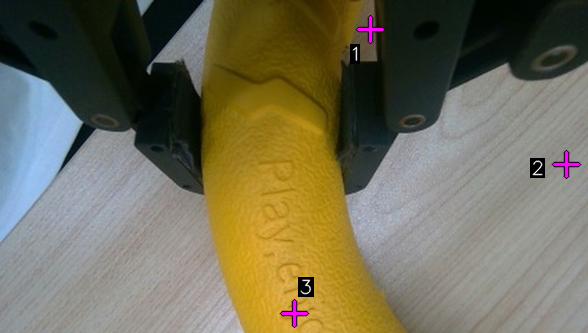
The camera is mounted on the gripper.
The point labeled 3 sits 2.9 inches from the camera.
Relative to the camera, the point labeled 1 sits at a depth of 3.9 inches.
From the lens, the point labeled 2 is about 4.3 inches away.
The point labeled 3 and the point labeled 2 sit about 4.5 inches from each other.
